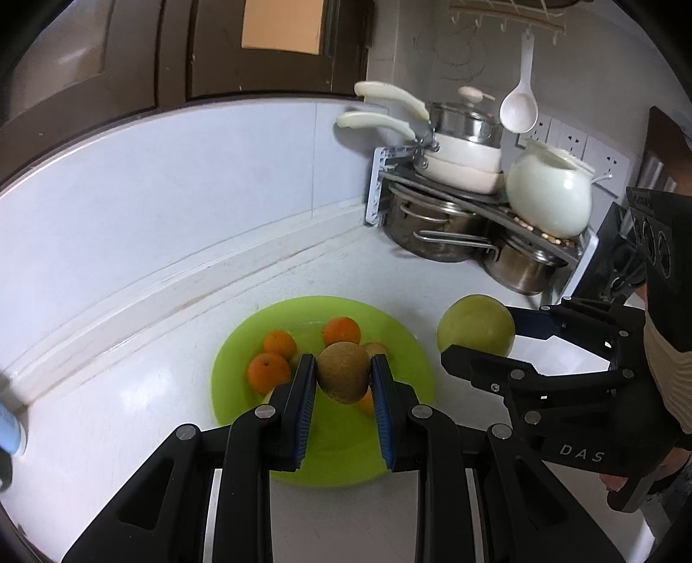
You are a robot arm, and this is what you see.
At which pixel can you see a white ceramic pot, and how far away, in m? -> (548,195), 0.266 m
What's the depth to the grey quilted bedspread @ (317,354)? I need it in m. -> Not visible.
Say the depth of the lime-green plate @ (402,351). I need it in m. -> 0.279 m.
Of the spot at pixel (476,440) and the spot at pixel (264,363), which one is farther from the camera? -> The spot at pixel (264,363).
depth from camera for the spot at pixel (131,211)
I need it in m. -> 0.218 m.
Camera distance of the brown kiwi @ (344,373)? I need it in m. -> 0.107 m.
